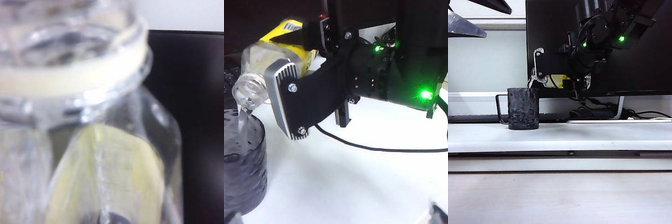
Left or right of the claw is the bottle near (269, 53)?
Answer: Left
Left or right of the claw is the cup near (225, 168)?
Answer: Left
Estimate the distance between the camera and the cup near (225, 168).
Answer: 22.6 cm
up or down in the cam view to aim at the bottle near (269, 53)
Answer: Up
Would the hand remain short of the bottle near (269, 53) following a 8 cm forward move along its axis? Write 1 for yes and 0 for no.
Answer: 1
